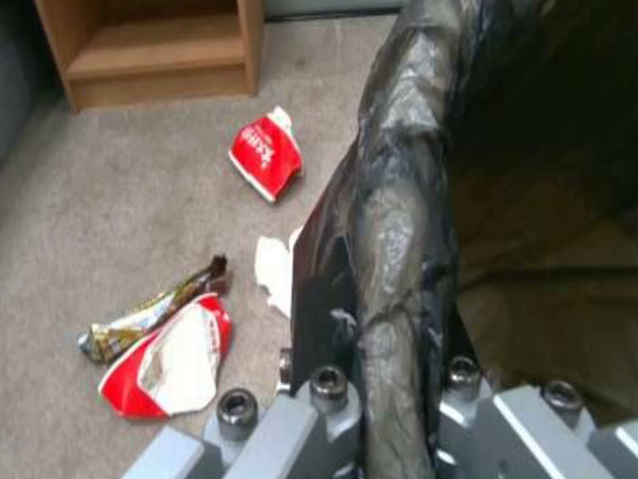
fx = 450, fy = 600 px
The spot at (x=114, y=21) lies at roughly 1043 millimetres from the camera.
Along the depth axis, the spot at (x=297, y=19) lies beyond the spot at (x=27, y=418) by 684 millimetres.
Checking the spot at (x=150, y=313) against the spot at (x=120, y=239), the one with less depth is the spot at (x=150, y=313).
From the lens, the spot at (x=66, y=195) is about 754 millimetres away.
